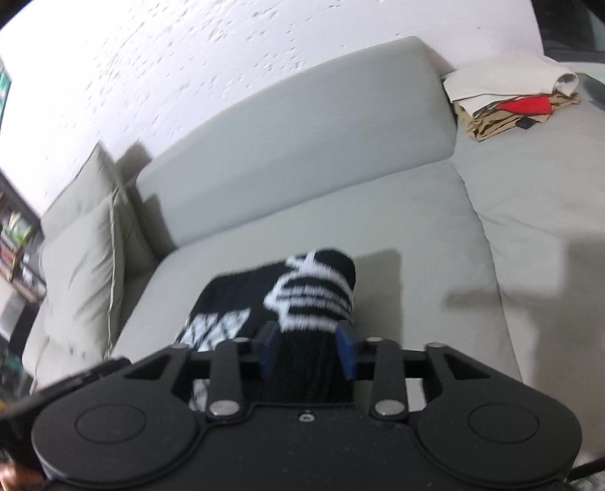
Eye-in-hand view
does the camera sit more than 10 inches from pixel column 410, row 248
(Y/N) Y
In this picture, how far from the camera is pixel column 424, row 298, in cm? 32.1 centimeters
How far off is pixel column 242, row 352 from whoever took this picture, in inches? 3.6 inches
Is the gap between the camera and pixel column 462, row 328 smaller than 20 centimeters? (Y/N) N
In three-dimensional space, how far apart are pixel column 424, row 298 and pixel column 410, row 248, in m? 0.088 meters
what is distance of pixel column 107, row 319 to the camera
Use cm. 62.6 centimeters
